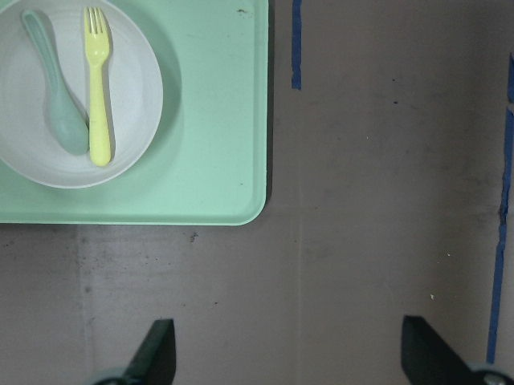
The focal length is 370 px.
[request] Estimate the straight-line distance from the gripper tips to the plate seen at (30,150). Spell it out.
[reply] Thirty-seven centimetres
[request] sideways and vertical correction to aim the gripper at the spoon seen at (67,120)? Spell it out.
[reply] Left by twenty-two centimetres / up by eleven centimetres
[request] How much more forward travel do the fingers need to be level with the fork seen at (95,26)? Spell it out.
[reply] Twenty-four centimetres
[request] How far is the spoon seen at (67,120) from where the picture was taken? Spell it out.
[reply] Forty centimetres
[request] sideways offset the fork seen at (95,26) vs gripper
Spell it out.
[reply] Left by eighteen centimetres
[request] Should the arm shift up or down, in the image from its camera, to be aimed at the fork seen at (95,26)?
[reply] Up
